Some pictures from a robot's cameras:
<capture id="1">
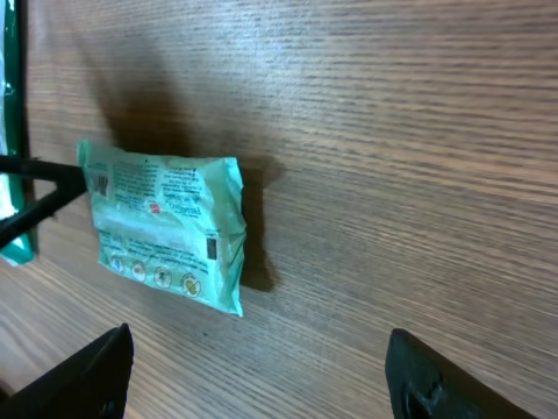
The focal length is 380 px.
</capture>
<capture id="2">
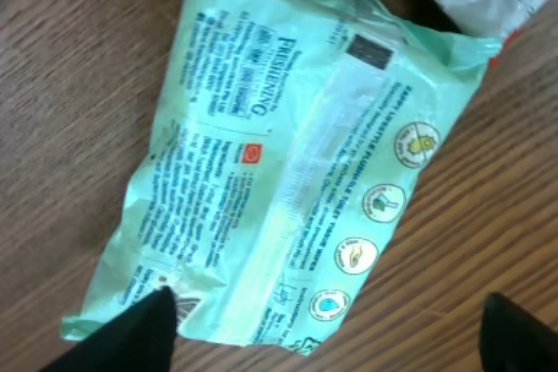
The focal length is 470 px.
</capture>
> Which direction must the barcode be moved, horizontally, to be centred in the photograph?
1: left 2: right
1
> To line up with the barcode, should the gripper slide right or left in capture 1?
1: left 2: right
1
